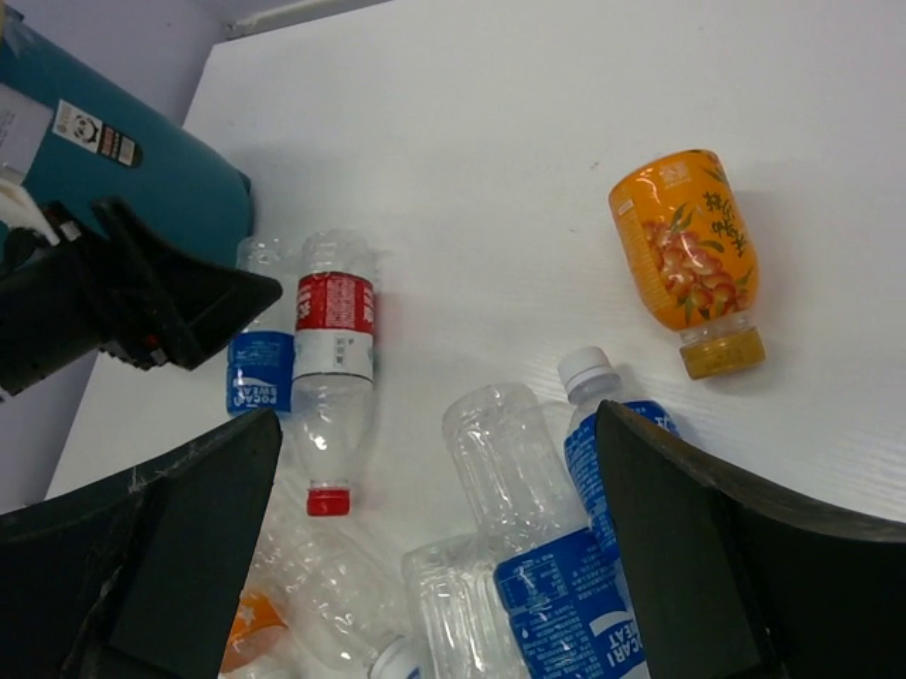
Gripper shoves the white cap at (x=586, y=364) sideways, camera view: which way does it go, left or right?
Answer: right
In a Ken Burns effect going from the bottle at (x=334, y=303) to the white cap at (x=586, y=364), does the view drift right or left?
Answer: right
